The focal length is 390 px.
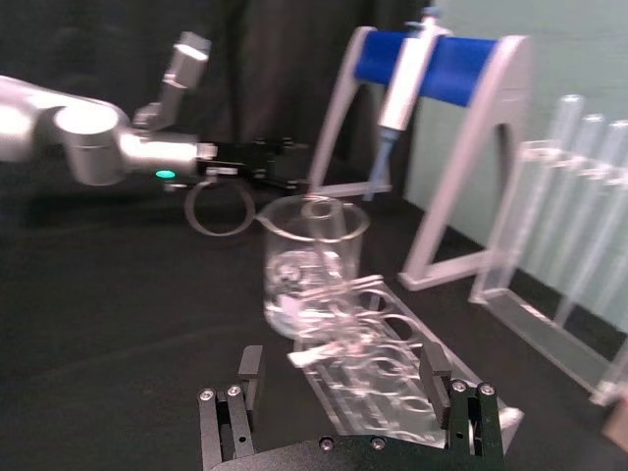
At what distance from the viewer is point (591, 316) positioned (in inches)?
17.25

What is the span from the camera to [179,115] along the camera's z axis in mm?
850

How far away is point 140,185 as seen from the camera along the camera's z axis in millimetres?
681

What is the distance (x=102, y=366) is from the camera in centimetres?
33.8

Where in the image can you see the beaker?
(287, 272)

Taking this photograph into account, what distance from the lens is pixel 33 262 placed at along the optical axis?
1.508ft

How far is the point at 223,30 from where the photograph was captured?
802mm

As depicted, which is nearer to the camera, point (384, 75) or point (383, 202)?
point (384, 75)

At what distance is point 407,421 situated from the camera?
30.1 centimetres

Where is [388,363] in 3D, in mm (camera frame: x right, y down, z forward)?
(66, 112, 341)

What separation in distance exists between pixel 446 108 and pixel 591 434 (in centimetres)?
77.6

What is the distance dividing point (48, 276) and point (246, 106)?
59.7 cm

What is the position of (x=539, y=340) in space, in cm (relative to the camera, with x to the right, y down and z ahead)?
(23.3, 10.7, 39.6)

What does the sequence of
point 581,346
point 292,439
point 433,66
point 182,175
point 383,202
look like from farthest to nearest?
1. point 383,202
2. point 182,175
3. point 433,66
4. point 581,346
5. point 292,439

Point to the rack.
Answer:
(392, 378)

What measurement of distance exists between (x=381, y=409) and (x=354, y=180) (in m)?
0.535

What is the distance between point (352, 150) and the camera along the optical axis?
1.024 metres

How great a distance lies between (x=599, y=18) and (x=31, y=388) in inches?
36.03
